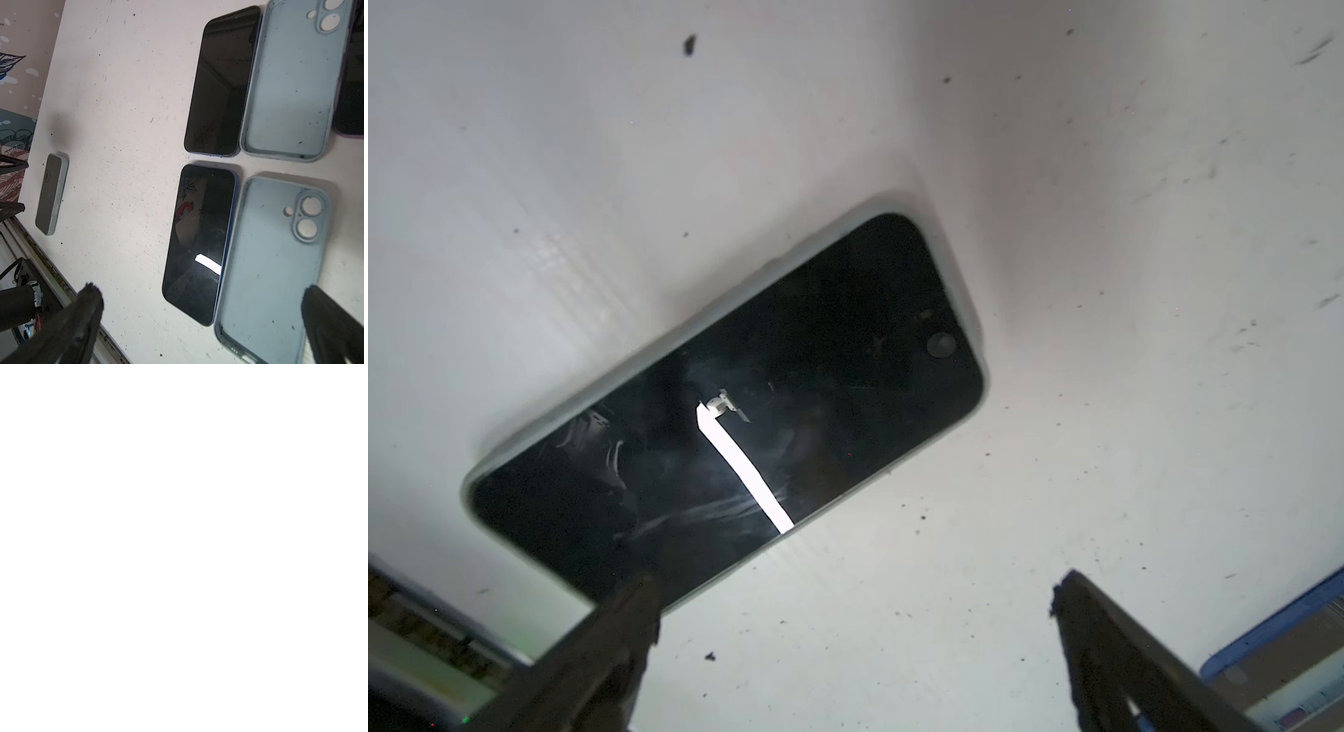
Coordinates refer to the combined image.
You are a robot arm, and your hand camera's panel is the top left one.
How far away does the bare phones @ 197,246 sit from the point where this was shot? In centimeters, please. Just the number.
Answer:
21.5
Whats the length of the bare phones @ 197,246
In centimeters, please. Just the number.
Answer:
14.6
